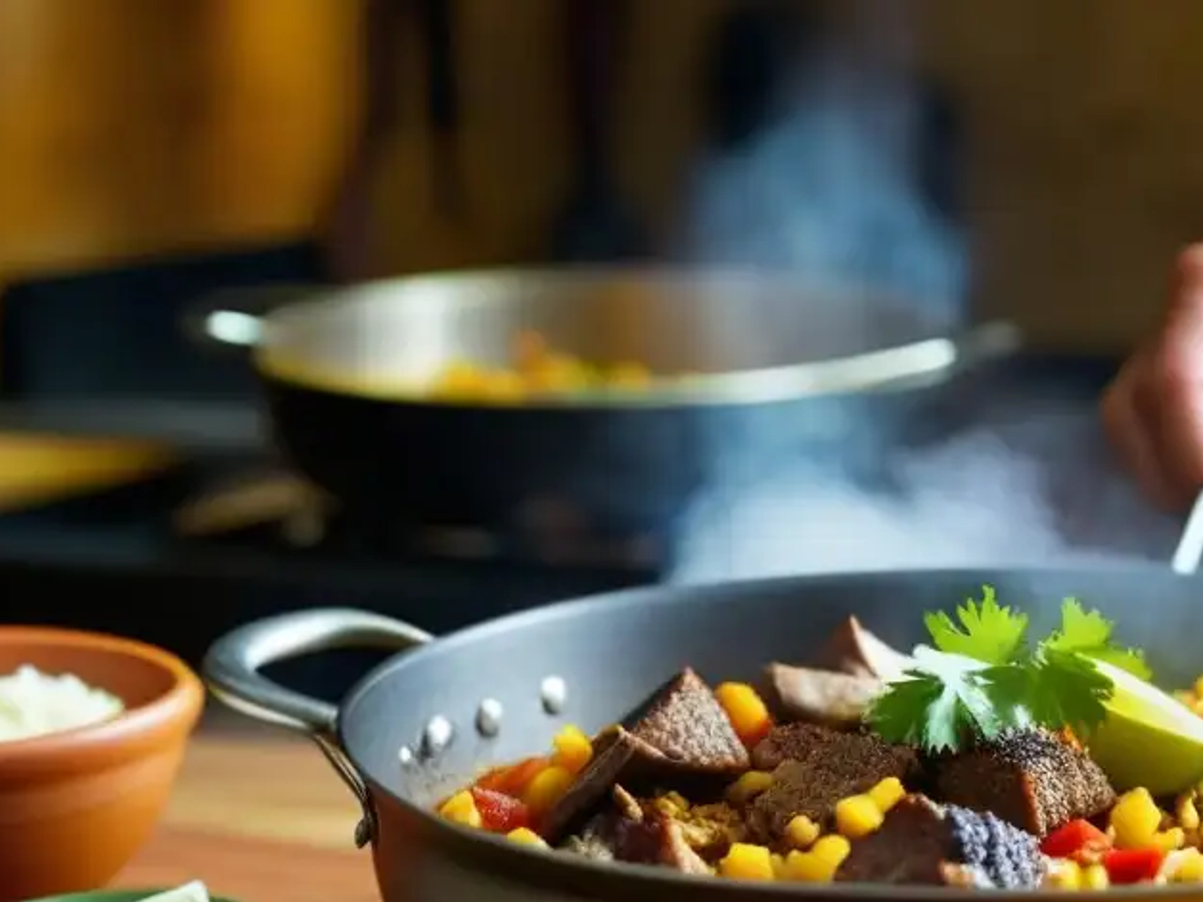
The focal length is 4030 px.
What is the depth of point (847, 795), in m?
1.068
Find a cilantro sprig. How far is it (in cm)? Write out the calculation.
Pixel: (1002, 675)
Edges: (868, 707), (1136, 650)
Apparent span = √((1136 - 868)² + (707 - 650)²) = 274 px
Actual span ≈ 7.3 cm
Distance from the camera = focal length × actual span / apparent span = 4030 × 7.3 / 274 = 107.4 cm
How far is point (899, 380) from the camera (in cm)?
160.2
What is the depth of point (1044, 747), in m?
1.059
